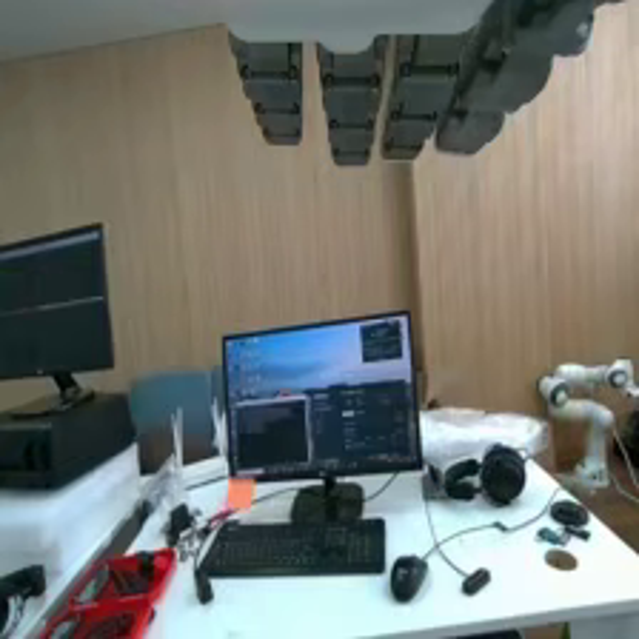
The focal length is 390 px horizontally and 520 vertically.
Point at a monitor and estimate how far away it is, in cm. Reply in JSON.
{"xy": [326, 403], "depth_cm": 108.7}
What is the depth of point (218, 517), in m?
1.121
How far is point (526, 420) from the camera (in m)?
1.195
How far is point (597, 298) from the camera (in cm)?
266.1
